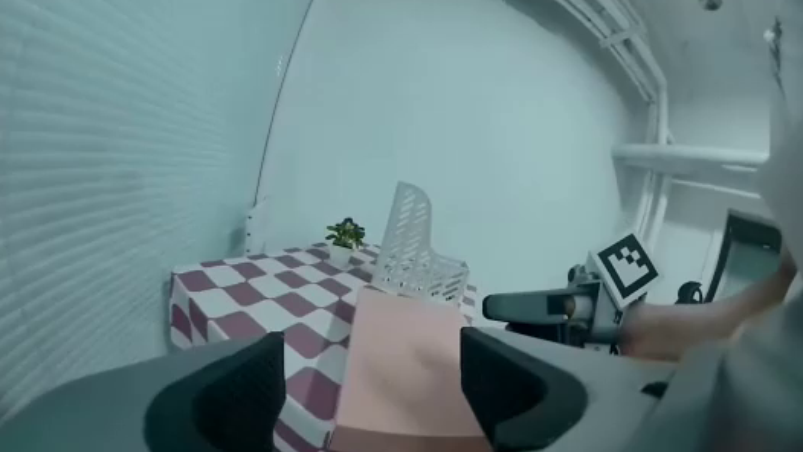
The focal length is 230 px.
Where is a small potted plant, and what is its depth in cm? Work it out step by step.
Location: (347, 235)
Opposite edges: (329, 258), (354, 221)
Span in pixels = sqrt((354 - 329)^2 + (258 - 221)^2) = 45 px
True span: about 14.2 cm
Distance from the camera = focal length * true span / span in pixels = 230 * 14.2 / 45 = 72.6 cm
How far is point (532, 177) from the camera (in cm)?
103.1
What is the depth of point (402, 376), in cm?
27.8
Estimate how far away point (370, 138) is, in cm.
103.6
